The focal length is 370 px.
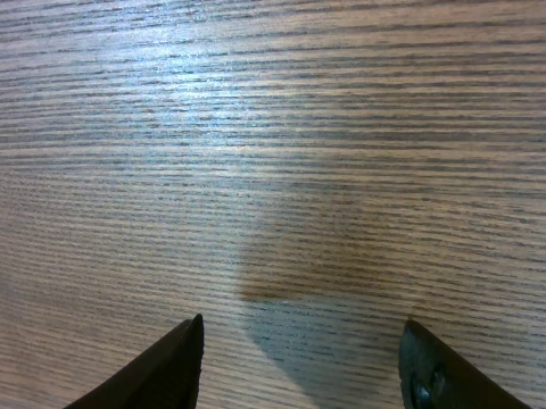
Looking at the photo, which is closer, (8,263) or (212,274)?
(212,274)

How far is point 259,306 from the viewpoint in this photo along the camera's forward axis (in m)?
0.107

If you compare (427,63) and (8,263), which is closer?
(427,63)

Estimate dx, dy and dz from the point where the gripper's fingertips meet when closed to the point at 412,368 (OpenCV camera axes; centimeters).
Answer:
(2.5, 0.4, -1.2)

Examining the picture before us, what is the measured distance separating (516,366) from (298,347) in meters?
0.057

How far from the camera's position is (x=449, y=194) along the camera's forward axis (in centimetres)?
8.1

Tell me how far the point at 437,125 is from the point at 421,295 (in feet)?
0.138

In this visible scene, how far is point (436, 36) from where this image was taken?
7.3 cm

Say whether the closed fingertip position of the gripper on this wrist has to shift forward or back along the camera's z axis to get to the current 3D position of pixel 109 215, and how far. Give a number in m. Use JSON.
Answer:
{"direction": "forward", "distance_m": 0.021}

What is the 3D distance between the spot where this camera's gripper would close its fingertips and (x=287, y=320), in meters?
0.011

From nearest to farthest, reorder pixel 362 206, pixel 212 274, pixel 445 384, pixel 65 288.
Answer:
pixel 445 384
pixel 362 206
pixel 212 274
pixel 65 288

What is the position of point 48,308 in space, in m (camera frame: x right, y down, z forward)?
(-0.080, 0.037, 0.138)

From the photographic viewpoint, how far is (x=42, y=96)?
111 millimetres

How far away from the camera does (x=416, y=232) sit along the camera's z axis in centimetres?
8.6

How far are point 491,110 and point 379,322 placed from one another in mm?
58

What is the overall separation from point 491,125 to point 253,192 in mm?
58

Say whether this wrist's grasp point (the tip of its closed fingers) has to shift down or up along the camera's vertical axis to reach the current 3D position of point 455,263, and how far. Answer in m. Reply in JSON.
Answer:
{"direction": "up", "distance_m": 0.020}

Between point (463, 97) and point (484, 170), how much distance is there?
0.66 inches

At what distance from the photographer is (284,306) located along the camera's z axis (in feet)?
0.342

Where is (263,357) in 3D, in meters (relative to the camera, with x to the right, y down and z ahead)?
(-0.003, 0.046, 0.112)

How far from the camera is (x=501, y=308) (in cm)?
8.4

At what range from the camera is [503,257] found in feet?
0.266

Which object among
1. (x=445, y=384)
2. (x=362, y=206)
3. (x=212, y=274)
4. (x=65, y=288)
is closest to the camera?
(x=445, y=384)

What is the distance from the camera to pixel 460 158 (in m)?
0.078

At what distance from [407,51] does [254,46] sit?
0.035 meters

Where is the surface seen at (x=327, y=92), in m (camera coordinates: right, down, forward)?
(0.013, -0.026, 0.084)

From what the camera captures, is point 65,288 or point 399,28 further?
point 65,288
